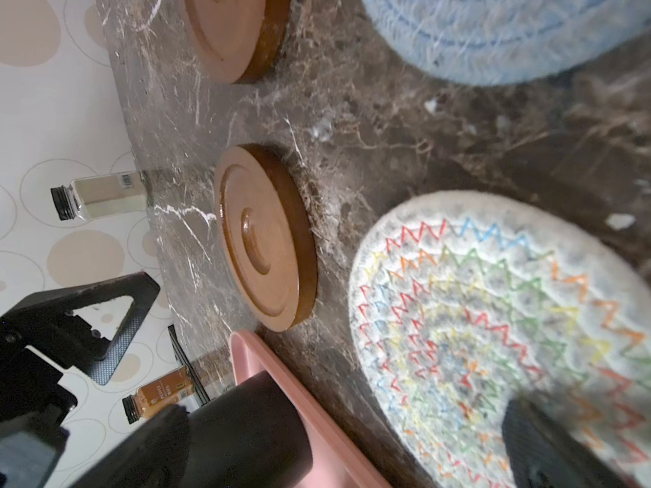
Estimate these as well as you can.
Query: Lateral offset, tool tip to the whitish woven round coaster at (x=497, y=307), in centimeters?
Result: 4.0 centimeters right to line up with the whitish woven round coaster at (x=497, y=307).
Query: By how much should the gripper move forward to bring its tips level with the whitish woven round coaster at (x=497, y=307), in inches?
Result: 0.3 inches along the approach axis.
